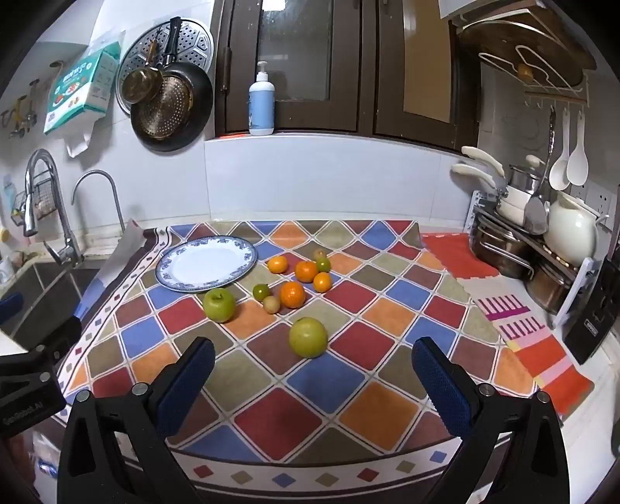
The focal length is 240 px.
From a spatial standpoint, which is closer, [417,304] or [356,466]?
[356,466]

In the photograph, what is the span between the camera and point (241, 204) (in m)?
0.56

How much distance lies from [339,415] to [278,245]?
0.40 metres

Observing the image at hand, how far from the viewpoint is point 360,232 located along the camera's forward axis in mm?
571

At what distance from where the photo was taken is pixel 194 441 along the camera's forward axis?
6.80 inches

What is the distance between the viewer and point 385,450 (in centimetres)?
17.9

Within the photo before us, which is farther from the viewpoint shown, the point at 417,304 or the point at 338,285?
the point at 338,285

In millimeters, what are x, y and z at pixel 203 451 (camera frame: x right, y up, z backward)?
(-109, -184, -165)

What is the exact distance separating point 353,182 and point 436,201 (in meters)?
0.25

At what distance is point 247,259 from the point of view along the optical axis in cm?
46.7

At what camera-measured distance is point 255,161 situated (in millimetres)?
503

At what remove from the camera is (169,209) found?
53.7cm

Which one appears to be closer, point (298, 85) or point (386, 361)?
point (386, 361)

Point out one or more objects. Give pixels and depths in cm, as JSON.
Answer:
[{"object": "checkered tablecloth", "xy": [329, 419], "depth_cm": 21.4}, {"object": "yellow-green apple", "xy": [308, 336], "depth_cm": 27.2}]

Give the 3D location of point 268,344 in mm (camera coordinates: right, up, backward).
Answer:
(-60, -104, -302)

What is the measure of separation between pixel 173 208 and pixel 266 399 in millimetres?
532

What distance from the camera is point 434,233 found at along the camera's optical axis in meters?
0.61

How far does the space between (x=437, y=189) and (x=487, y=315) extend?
36.8 centimetres
